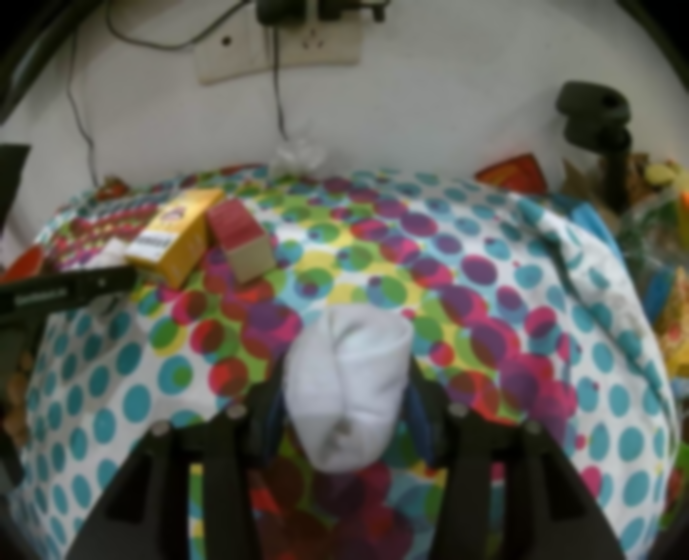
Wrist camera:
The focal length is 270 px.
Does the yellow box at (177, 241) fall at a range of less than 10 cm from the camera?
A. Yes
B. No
B. No
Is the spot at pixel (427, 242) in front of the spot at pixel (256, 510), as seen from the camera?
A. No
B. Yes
A. No
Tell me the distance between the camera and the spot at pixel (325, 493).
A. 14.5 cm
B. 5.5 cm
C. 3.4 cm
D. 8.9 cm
D. 8.9 cm
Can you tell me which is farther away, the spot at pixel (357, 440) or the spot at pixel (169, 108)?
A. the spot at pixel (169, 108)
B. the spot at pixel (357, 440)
A. the spot at pixel (169, 108)
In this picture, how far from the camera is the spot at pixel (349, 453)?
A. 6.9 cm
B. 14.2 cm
A. 6.9 cm
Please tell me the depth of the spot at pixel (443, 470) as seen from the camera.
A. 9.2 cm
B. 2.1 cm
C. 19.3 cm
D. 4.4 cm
A. 9.2 cm
